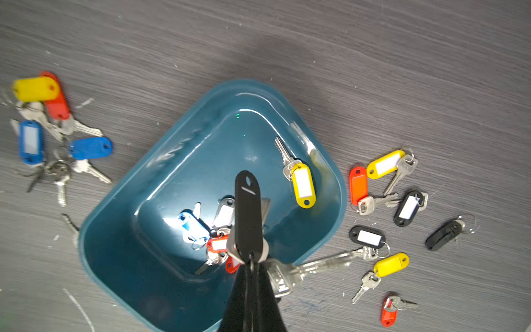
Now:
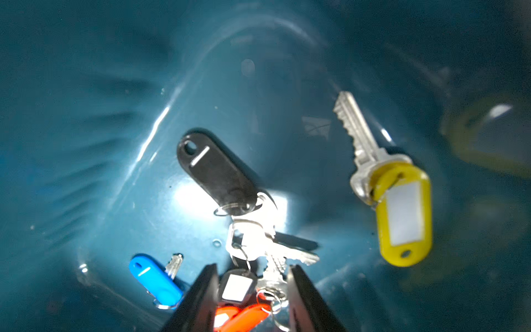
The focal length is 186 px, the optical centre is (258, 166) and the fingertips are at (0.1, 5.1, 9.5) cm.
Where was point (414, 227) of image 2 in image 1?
[308, 189]
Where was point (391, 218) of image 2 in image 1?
[296, 185]
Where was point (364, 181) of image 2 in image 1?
[288, 170]
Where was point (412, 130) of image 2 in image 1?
[300, 152]
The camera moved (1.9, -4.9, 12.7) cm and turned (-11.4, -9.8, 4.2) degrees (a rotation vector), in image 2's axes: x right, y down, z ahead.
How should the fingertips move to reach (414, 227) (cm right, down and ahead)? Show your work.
In image 1: (308, 189)
Lens distortion: small
Without the rotation = (308, 189) rotated by (11.4, 9.8, -4.2) degrees = (344, 147)
Parallax in y = 147 - 227 = -80 px
Pixels from centre = 147 - 166 = -19 px
Depth = (focal length * move down - pixels from centre * move ahead) / parallax = (186 * (-4.9) - (-19) * 12.7) / (-80) = (-911.4 - (-241.3)) / (-80) = -670.1 / (-80) = 8.4 cm
Right of the camera ~ 7.0 cm
Down from the camera ~ 2.5 cm
Offset = (right, down, depth) - fingertips = (7.0, 2.5, 8.4) - (0.1, 5.1, 9.5) = (6.9, -2.6, -1.1) cm
Between the fingers? no
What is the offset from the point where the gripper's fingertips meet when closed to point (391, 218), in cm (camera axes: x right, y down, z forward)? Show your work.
In image 1: (296, 185)
Lens distortion: small
Without the rotation = (296, 185) rotated by (11.4, 9.8, -4.2) degrees = (331, 144)
Parallax in y = 144 - 218 = -74 px
Pixels from centre = 144 - 166 = -22 px
Depth = (focal length * move down - pixels from centre * move ahead) / parallax = (186 * (-4.9) - (-22) * 12.7) / (-74) = (-911.4 - (-279.4)) / (-74) = -632 / (-74) = 8.5 cm
Right of the camera ~ 6.1 cm
Down from the camera ~ 2.2 cm
Offset = (right, down, depth) - fingertips = (6.1, 2.2, 8.5) - (0.1, 5.1, 9.5) = (6.0, -2.9, -1.0) cm
Between the fingers? no
